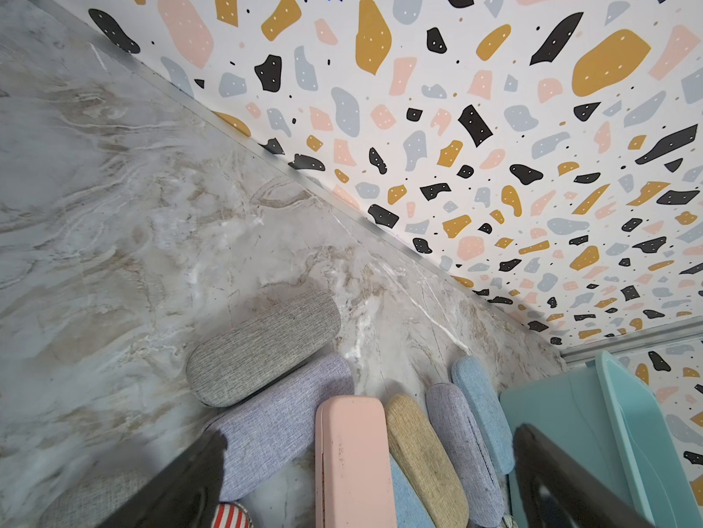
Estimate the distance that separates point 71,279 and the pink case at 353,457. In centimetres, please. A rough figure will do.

27 centimetres

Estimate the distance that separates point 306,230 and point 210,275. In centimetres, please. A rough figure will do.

14 centimetres

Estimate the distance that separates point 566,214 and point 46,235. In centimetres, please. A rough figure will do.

61 centimetres

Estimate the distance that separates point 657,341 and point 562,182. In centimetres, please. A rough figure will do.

51 centimetres

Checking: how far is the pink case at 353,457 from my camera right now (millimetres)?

252 millimetres

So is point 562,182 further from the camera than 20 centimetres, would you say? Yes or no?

yes

